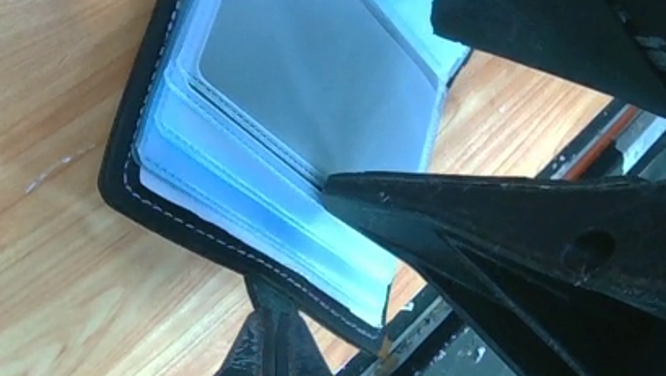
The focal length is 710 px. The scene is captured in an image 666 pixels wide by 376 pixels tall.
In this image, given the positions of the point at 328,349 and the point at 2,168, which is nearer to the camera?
the point at 2,168

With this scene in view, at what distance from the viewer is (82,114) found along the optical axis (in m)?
0.157

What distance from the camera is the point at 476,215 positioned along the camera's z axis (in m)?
0.137

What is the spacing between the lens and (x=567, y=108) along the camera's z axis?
29.4 cm

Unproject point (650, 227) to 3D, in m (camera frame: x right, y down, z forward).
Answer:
(0.046, 0.006, 0.106)

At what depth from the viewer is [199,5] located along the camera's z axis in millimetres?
152

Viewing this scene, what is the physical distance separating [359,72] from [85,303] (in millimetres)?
92

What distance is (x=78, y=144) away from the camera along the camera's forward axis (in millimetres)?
158

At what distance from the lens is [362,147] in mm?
192

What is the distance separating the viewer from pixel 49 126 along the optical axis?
0.152 meters

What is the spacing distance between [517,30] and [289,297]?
0.300 feet

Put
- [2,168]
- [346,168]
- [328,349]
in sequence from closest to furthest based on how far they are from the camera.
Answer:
[2,168], [346,168], [328,349]

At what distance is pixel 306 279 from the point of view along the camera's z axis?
0.564ft

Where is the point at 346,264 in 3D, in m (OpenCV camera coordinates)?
(0.003, 0.020, 0.183)

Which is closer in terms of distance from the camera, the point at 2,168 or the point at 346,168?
the point at 2,168

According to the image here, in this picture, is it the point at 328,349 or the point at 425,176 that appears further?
the point at 328,349

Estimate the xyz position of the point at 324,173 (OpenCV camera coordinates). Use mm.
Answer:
(-2, -3, 179)

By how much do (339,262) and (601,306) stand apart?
6.5cm

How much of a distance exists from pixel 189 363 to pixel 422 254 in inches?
2.95

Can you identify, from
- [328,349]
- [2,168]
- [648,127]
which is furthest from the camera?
[648,127]

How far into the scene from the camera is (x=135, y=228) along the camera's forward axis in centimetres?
17.3

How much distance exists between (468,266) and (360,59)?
0.068m

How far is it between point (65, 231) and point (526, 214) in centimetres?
10.2
